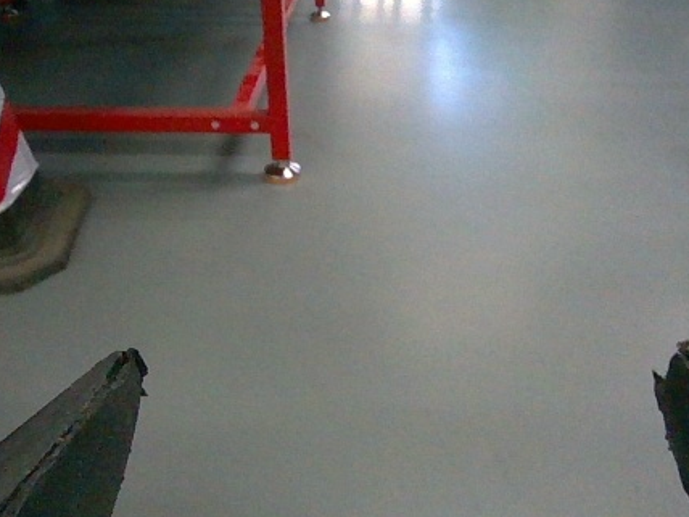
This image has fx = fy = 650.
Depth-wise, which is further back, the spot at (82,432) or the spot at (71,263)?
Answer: the spot at (71,263)
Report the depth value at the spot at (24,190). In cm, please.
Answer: around 114 centimeters
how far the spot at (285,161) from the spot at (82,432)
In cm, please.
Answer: around 131 centimeters
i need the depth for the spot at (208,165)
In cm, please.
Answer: around 144 centimeters
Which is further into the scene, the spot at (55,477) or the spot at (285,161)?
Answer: the spot at (285,161)
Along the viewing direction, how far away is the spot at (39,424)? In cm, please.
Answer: around 8 centimeters
